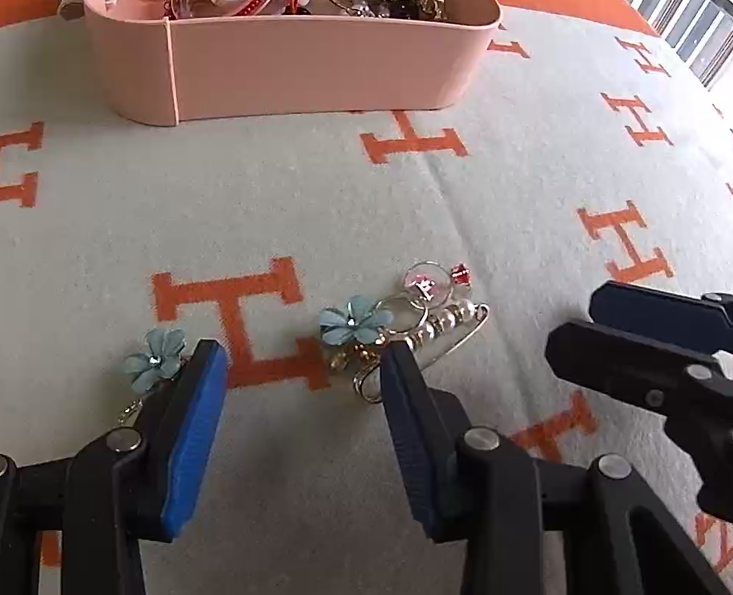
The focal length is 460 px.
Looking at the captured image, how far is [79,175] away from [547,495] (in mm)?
172

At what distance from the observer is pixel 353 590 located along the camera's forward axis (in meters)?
0.111

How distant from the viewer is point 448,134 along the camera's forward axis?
190 mm

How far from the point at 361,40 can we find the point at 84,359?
14.3 centimetres

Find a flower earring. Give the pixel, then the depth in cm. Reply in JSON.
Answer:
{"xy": [154, 354], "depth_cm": 12.3}

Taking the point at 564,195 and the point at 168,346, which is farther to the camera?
the point at 564,195

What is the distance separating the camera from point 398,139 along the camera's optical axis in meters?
0.182

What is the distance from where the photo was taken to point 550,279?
0.170 metres

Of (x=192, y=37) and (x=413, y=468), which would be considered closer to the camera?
(x=413, y=468)

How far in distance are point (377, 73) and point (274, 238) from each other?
7.8 centimetres

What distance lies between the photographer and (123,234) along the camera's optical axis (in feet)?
0.447

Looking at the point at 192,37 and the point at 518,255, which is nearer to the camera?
the point at 192,37

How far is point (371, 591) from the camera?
0.112 m

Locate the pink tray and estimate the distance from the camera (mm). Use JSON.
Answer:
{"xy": [316, 75], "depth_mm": 158}

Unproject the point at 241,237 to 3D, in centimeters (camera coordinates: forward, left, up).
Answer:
(14.7, 4.1, 1.9)

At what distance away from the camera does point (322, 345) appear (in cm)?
13.9

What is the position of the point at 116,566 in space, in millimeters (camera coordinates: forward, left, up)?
(51, 34, -41)

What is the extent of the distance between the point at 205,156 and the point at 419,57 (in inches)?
3.62

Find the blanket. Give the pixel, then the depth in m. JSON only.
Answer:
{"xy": [16, 326], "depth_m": 0.114}

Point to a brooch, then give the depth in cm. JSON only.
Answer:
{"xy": [403, 328], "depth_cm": 14.7}

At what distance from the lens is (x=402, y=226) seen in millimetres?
164
